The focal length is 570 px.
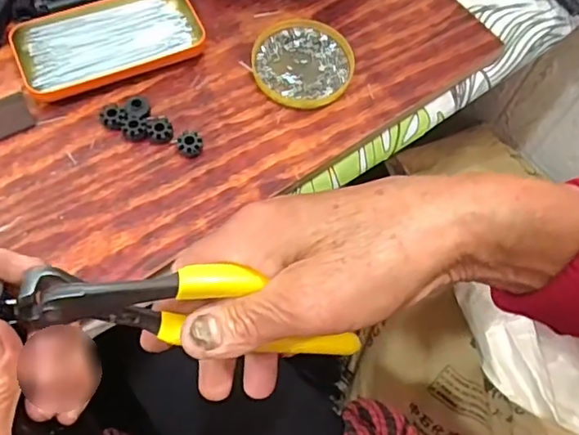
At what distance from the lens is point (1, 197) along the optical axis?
16.19 inches

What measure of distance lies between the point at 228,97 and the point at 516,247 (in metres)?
0.305

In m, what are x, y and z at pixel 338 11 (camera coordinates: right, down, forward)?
(0.045, -0.187, 0.520)

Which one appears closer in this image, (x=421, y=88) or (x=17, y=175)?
(x=17, y=175)

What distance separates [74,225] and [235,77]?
17.6 cm

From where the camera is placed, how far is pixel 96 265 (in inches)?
15.55

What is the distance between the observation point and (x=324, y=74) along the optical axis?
0.479 m

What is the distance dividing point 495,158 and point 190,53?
1.610 ft

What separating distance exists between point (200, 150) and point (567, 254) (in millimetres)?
284

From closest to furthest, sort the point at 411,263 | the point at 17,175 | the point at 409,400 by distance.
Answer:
1. the point at 411,263
2. the point at 17,175
3. the point at 409,400

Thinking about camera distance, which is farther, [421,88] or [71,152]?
[421,88]

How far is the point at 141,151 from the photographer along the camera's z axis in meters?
0.436

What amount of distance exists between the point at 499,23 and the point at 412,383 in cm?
62.2

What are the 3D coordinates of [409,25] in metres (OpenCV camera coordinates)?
(0.108, -0.173, 0.518)

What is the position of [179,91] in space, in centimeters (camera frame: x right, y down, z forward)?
(-8.8, -10.1, 46.0)

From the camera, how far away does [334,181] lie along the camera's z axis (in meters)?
0.475

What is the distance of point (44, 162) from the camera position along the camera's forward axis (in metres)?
0.426

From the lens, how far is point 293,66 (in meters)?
0.483

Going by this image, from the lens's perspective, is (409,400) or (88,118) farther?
(409,400)

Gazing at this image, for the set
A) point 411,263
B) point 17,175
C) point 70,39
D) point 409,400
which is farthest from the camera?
point 409,400

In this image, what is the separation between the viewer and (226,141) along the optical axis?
44.7cm

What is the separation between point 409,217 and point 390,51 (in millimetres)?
331

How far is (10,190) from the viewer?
0.414 m
